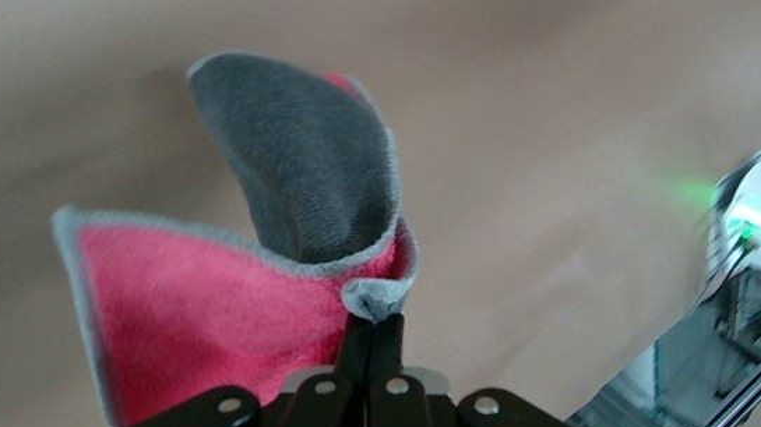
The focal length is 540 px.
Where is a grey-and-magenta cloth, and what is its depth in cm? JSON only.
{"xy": [190, 309], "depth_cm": 16.0}
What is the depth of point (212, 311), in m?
0.160
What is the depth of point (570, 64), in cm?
65.4
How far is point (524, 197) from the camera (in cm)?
68.3
